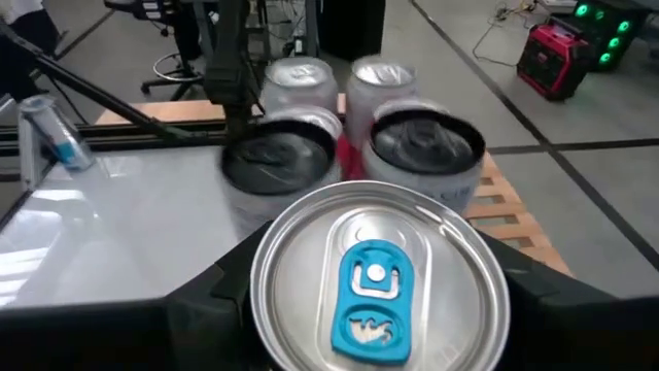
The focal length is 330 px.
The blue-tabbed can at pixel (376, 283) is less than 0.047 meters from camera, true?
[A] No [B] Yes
A
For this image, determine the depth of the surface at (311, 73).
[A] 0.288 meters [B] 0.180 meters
A
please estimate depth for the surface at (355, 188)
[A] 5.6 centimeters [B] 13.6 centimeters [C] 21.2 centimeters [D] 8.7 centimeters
D
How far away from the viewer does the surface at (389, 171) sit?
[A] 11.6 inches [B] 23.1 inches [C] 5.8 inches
C
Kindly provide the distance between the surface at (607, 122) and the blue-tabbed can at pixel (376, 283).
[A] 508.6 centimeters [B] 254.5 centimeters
B
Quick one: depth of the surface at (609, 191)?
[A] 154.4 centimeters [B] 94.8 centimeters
A
